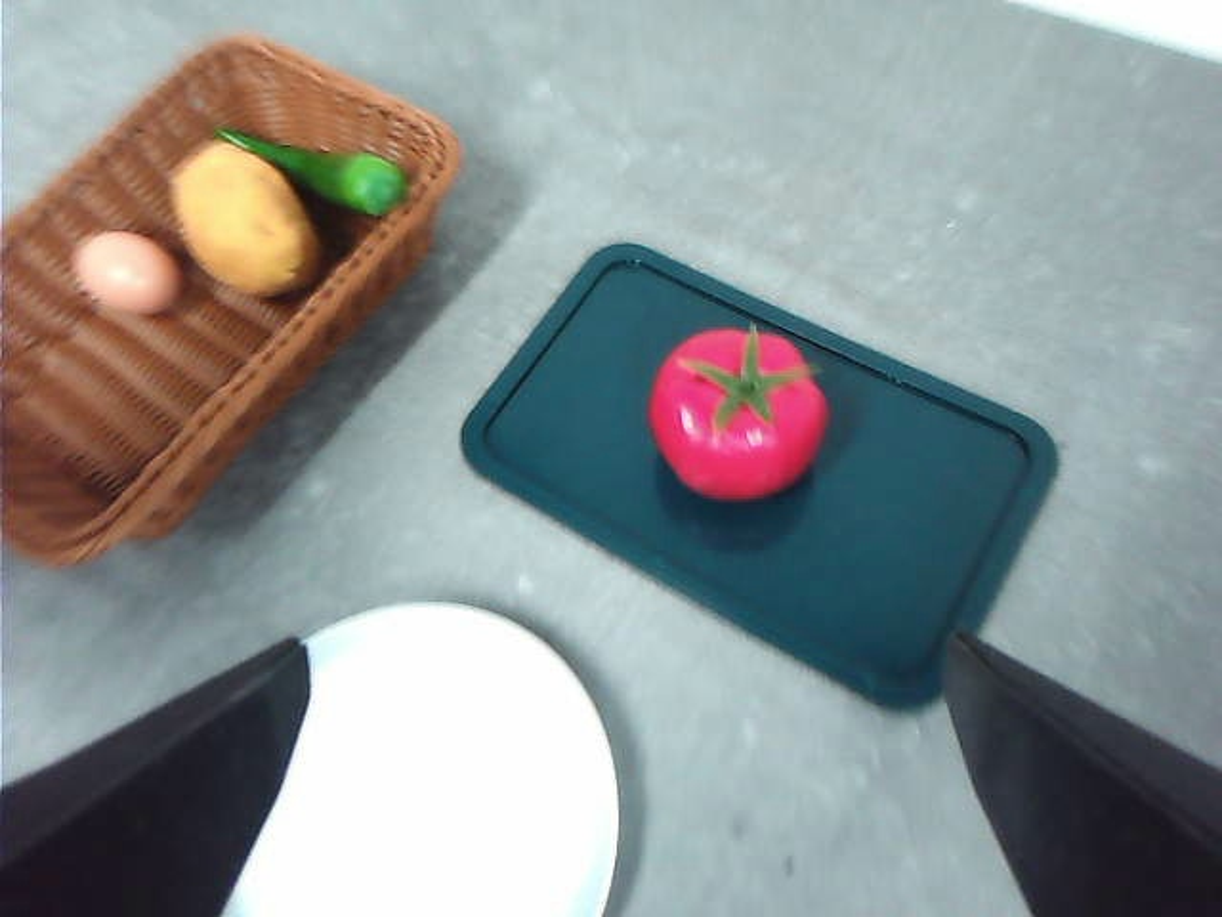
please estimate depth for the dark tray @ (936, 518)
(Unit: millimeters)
409 mm
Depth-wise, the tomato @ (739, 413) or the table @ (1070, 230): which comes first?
the tomato
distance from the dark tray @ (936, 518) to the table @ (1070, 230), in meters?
0.194 m
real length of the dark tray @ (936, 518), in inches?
10.5 in
